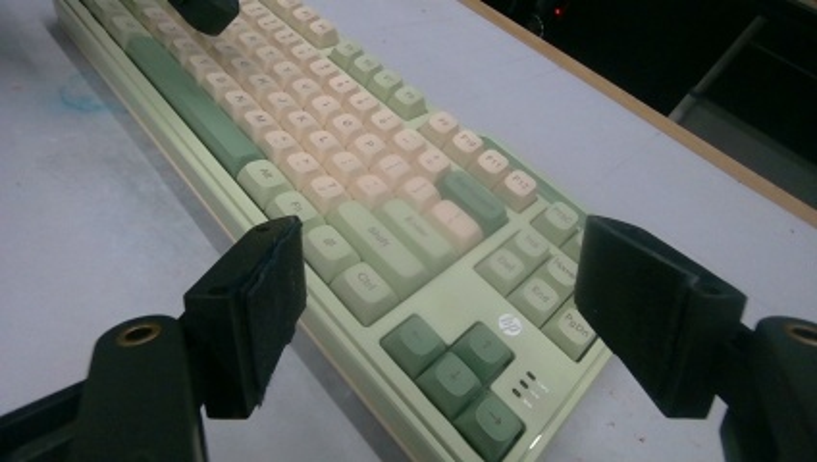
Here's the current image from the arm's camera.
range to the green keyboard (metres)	0.182
